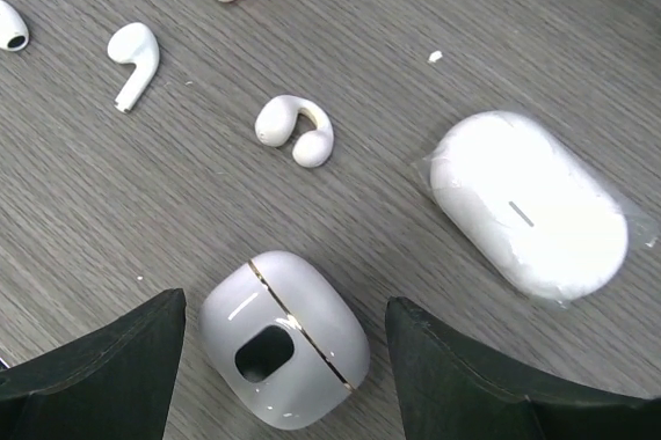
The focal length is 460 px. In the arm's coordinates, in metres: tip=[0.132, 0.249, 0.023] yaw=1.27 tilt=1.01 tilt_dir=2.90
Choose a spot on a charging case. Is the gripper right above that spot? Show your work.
Charging case: at (510, 185)
Going straight down, the gripper lands at: (283, 310)
Error right in the image ≈ 0.069 m
Error up in the image ≈ 0.036 m
Image right, in the arm's axes = (cos(yaw), sin(yaw)) = (cos(1.27), sin(1.27)) = (0.296, 0.955)
Image up, in the arm's axes = (-sin(yaw), cos(yaw)) = (-0.955, 0.296)
Move = error right * image right + error up * image up = 0.069 * (0.296, 0.955) + 0.036 * (-0.955, 0.296) = (-0.014, 0.077) m
New position = tip + move = (0.132, 0.249) + (-0.014, 0.077) = (0.118, 0.326) m
Distance to move = sqrt((-0.014)^2 + 0.077^2) = 0.078 m
Lined up (within 0.02 m)? 0.078 >= 0.02, so no
